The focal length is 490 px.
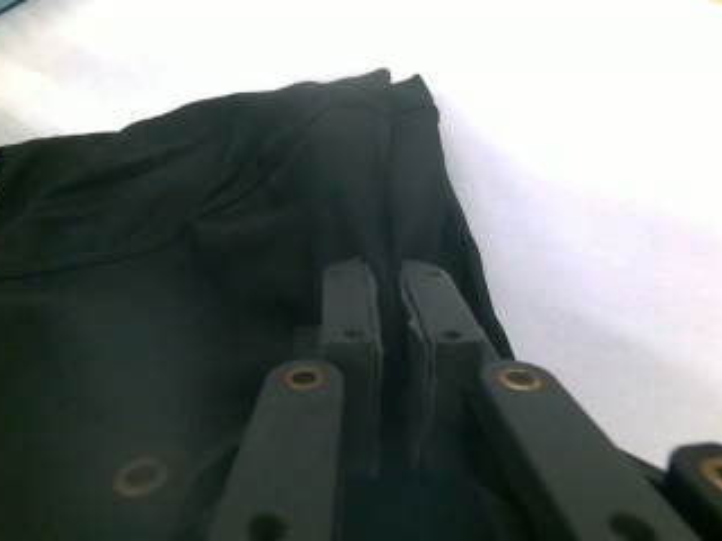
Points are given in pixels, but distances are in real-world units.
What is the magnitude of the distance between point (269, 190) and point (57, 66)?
0.176 metres

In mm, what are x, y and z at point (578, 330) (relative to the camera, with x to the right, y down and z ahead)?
(69, 19, 159)

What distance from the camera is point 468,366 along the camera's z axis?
0.079 metres

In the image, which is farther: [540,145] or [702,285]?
[540,145]

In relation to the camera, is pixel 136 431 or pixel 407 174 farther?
pixel 407 174

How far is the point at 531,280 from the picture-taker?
0.555 feet

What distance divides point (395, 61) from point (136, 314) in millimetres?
165

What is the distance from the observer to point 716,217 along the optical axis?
176 millimetres

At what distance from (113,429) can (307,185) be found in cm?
10.1

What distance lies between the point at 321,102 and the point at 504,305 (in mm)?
106

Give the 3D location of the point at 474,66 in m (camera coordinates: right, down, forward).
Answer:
(0.053, -0.095, 0.230)

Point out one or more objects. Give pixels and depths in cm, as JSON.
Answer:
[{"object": "black cloth", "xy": [163, 249], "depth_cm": 17.8}]

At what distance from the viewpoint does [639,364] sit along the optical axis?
15.1cm

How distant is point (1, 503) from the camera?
120 mm

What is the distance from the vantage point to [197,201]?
187 millimetres

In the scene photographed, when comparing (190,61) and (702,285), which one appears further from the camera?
(190,61)

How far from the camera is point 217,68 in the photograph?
24.7 cm

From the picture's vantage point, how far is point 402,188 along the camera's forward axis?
0.168 meters
